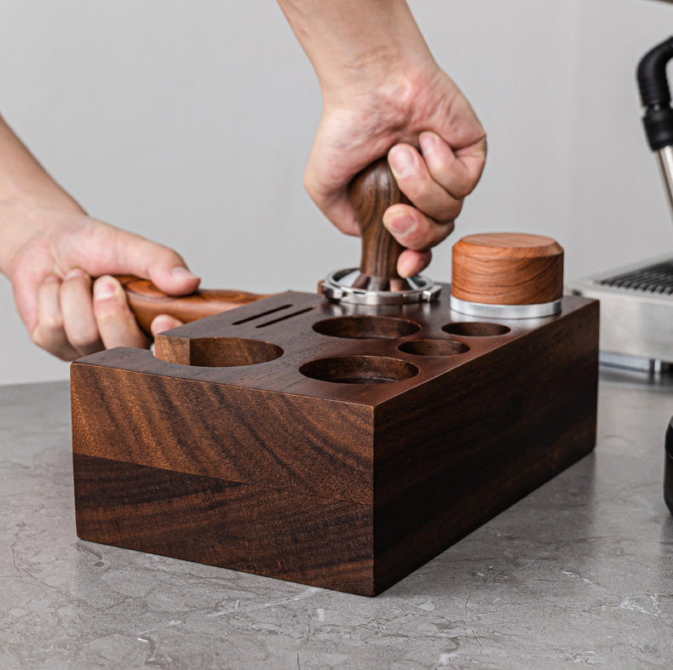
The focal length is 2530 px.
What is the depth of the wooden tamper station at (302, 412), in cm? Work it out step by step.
Edge pixels: (70, 386), (594, 449)
Actual size ≈ 24.9 cm
Size in pixels = √((594 − 70)² + (449 − 386)²) = 528 px
Depth = focal length × actual size / size in pixels = 2530 × 24.9 / 528 = 119.3 cm
